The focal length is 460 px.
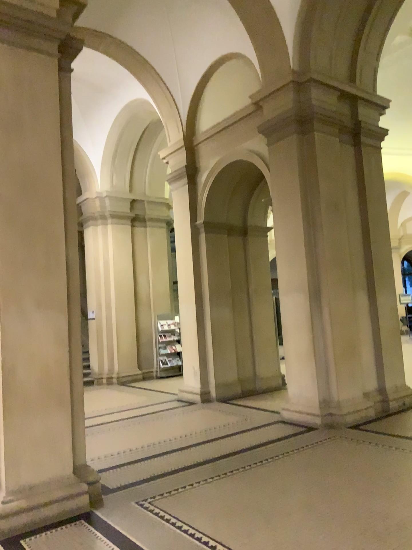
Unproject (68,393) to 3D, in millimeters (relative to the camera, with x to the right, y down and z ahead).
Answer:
(-1178, 1071, 3943)

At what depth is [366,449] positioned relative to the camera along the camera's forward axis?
4.77m

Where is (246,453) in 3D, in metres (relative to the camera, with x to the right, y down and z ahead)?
(0.44, 1.95, 4.84)

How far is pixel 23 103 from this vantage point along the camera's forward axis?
12.8ft

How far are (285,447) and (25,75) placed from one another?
175 inches

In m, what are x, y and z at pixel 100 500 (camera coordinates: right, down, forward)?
(-0.88, 1.95, 3.84)

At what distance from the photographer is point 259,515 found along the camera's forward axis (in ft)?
11.1

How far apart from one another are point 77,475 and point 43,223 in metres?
2.14

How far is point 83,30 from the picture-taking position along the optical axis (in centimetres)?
437

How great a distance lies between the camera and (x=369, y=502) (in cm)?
349

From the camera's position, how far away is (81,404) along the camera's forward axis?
412 cm

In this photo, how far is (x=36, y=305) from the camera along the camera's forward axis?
3.76 metres

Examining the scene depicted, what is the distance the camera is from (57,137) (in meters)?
4.03

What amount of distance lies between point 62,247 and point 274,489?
2732mm

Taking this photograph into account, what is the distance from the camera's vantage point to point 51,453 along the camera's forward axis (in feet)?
12.2

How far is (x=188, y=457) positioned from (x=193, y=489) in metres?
0.86
